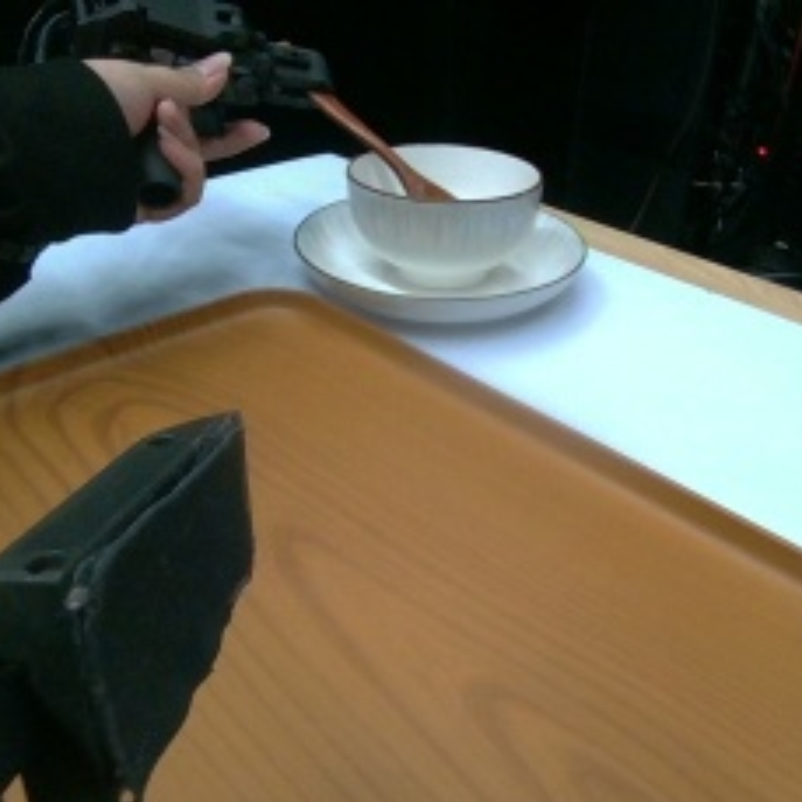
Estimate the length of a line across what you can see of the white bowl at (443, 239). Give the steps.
True size ≈ 10.0 cm
Edges: (355, 215), (534, 215)
Size in the image = 534 - 355 = 179 px
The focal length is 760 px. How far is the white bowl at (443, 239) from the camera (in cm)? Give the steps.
Distance = focal length * true size / size in the image = 760 * 10.0 / 179 = 42.5 cm
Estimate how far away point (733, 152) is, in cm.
191.5
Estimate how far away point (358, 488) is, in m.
0.31
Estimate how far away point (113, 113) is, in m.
0.35
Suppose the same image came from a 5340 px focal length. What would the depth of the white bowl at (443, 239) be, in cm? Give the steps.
Distance = focal length * true size / size in the image = 5340 * 10.0 / 179 = 298.3 cm
